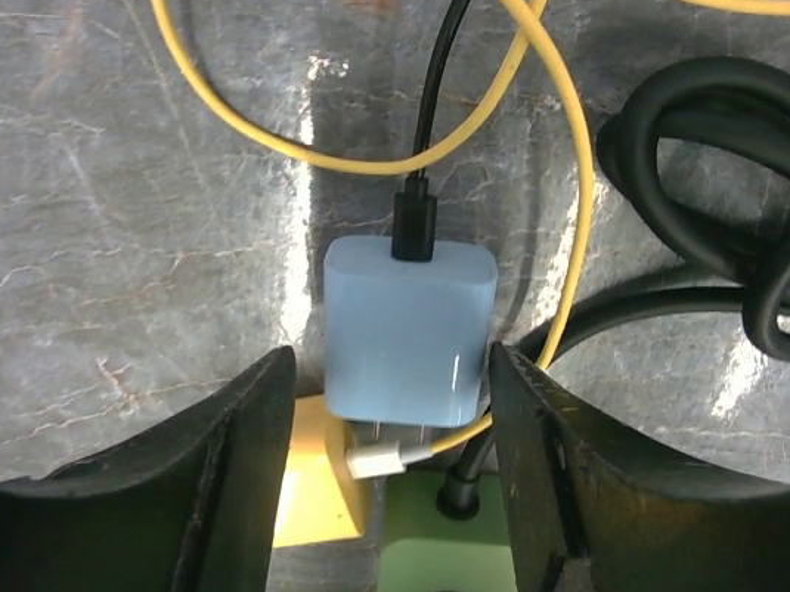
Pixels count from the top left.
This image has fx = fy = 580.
A curtain drawn sideways across the camera's view hides the yellow cube socket sooner than the green socket strip. Was it drawn from the left or right?
Left

Using only one horizontal arrow key, which one, left or right, walks a crosshair from the green socket strip onto the yellow cube socket?
Left

